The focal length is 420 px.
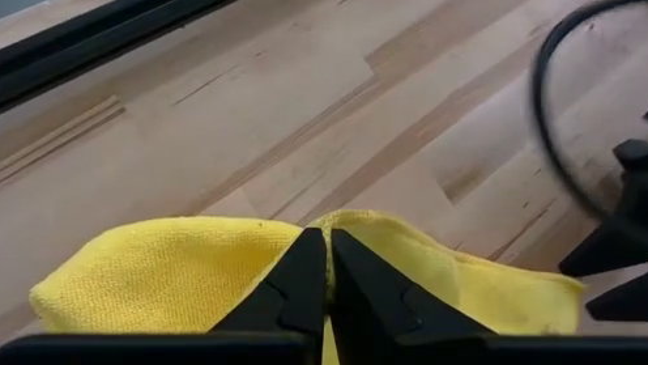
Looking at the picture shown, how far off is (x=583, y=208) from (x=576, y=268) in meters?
0.053

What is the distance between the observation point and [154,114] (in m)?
0.220

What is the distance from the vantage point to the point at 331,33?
26.6 cm

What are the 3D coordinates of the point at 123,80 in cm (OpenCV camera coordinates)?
(-10.7, -5.4, 21.7)

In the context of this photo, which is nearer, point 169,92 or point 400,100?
point 169,92

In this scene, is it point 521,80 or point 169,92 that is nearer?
point 169,92

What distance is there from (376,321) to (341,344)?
2.5 centimetres

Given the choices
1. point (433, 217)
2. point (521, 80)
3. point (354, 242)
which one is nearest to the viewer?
point (354, 242)

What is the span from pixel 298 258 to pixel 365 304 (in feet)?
0.065

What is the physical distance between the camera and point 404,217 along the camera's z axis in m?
0.264

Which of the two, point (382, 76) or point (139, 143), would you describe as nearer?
point (139, 143)

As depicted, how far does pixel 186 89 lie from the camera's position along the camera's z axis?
22.8 cm

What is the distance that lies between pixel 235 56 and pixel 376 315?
208 millimetres

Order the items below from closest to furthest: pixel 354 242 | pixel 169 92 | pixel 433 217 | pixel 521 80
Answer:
pixel 354 242 → pixel 169 92 → pixel 433 217 → pixel 521 80

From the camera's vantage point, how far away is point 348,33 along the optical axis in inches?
10.63

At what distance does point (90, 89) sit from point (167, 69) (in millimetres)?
41

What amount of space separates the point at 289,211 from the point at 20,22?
0.168 meters

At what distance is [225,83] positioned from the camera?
0.776 feet

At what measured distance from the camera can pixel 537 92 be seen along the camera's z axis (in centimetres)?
31.9

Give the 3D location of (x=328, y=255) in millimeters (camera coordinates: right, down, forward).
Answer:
(1, 15, 90)

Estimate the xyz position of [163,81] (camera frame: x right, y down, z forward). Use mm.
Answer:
(-88, -55, 224)

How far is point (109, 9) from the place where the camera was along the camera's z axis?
0.673 feet

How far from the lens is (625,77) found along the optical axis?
0.355m
